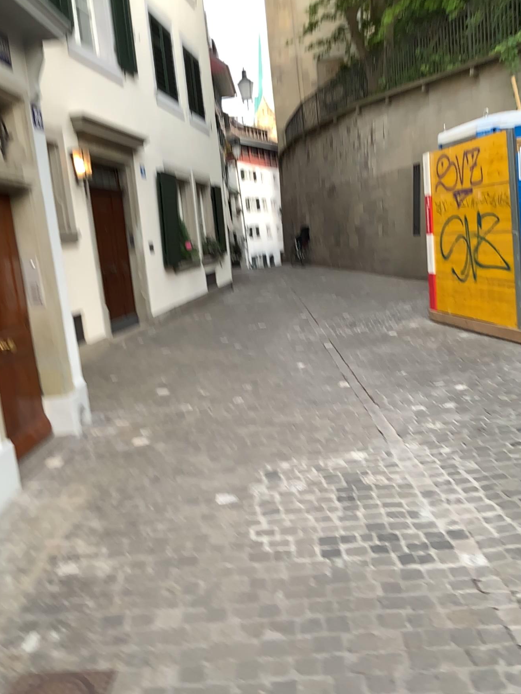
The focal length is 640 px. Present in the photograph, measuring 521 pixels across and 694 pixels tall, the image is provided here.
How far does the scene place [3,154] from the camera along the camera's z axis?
166 inches

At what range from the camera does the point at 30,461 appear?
422 centimetres

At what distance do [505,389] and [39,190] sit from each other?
3813 millimetres

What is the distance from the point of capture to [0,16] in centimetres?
419

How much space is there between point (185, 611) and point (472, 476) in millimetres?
1835

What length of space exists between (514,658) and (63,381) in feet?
12.3

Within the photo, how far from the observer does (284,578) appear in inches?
106

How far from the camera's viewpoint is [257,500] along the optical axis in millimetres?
3484

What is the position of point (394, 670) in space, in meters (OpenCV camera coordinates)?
(0.45, 1.08, 2.12)

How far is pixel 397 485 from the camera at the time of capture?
3540 millimetres

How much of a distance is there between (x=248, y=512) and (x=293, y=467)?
64cm

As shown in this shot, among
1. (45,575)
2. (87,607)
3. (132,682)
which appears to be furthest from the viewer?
(45,575)

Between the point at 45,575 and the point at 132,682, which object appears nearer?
the point at 132,682

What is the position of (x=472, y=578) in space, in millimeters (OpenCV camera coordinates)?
(867, 945, 2604)

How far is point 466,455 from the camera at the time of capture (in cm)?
385

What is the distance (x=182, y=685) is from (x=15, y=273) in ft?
10.6

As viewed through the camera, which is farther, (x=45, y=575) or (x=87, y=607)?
(x=45, y=575)

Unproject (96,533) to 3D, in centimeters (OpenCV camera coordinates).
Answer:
(-83, 94, 322)

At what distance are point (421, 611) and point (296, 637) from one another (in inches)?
19.6

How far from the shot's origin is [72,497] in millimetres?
3658

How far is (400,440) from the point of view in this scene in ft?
13.8

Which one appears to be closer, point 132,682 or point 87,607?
point 132,682

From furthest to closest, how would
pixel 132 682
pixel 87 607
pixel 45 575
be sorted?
pixel 45 575 > pixel 87 607 > pixel 132 682
